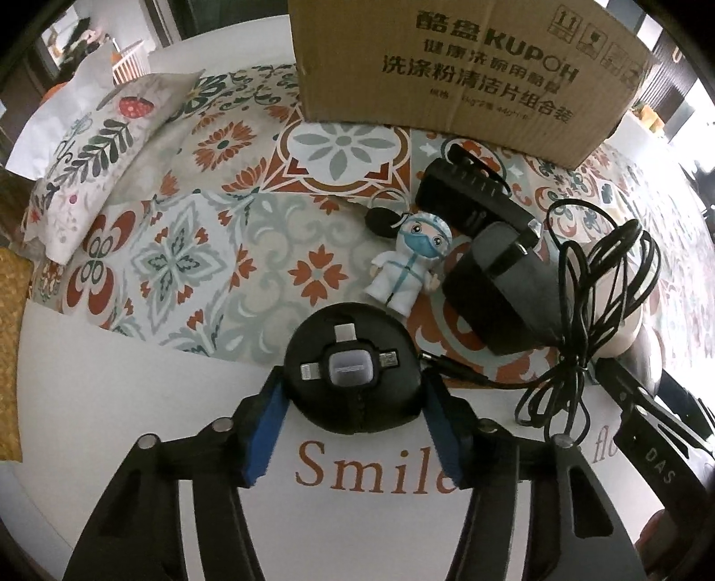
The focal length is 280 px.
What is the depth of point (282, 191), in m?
0.151
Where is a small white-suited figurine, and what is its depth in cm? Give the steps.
Position in the image: (401, 273)
Edges: (395, 249), (439, 284)
Size in pixels = sqrt((439 - 395)**2 + (284 - 249)**2) = 56 px
Real size ~ 2.6 cm
Depth = focal length * real size / size in pixels = 280 * 2.6 / 56 = 13.0 cm
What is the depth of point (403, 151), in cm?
16.1
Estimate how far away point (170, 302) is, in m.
0.133
